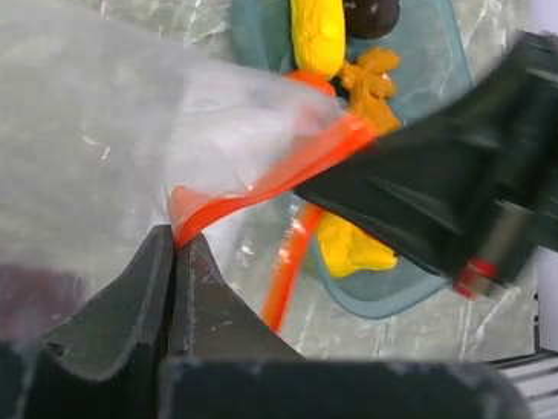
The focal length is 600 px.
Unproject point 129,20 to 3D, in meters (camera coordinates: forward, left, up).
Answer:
(0.491, 0.128, 0.161)

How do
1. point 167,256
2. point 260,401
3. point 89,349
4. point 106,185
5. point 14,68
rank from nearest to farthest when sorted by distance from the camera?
1. point 260,401
2. point 89,349
3. point 167,256
4. point 14,68
5. point 106,185

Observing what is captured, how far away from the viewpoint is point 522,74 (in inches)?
9.23

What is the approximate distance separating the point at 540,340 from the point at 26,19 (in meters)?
0.785

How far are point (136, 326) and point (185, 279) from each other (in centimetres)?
2.4

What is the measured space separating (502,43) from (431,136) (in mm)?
608

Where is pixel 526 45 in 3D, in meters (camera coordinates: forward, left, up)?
(0.243, -0.097, 0.065)

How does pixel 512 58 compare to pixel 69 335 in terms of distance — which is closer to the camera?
pixel 69 335

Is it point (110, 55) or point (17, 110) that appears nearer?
point (17, 110)

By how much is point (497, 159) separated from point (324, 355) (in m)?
0.414

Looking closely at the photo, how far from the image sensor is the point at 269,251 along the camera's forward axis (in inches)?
21.90

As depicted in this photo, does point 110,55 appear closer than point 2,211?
No

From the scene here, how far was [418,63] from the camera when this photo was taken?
700 millimetres

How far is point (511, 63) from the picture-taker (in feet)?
0.797

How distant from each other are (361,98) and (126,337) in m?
0.548

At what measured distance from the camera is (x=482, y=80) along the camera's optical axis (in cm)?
25.4

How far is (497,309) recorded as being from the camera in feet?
2.588

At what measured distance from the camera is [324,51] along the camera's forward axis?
0.548 m

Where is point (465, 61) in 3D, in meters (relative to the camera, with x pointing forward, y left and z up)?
(0.688, -0.207, 0.166)

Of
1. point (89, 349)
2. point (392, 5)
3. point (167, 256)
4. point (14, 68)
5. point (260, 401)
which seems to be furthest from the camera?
point (392, 5)

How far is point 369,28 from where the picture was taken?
593mm

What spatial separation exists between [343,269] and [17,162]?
0.967ft

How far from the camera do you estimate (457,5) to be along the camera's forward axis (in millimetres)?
743
